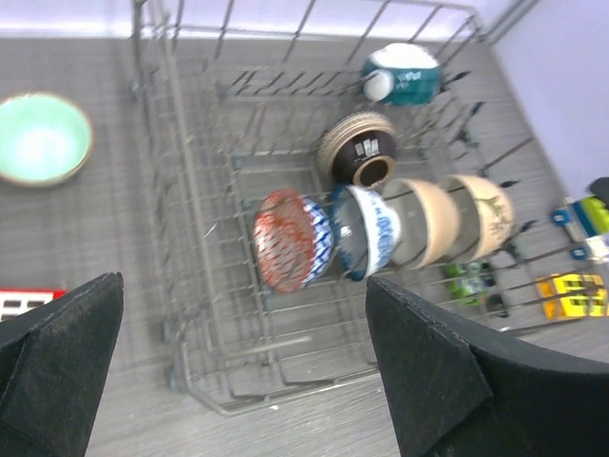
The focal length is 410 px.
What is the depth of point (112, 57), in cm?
60.0
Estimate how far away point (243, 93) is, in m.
0.626
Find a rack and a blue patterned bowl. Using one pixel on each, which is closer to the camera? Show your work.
Rack: at (243, 99), depth ≈ 62.1 cm
Blue patterned bowl: at (322, 228), depth ≈ 43.4 cm
Comparison: 43.4 < 62.1
Closer: blue patterned bowl
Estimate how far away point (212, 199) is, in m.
0.552
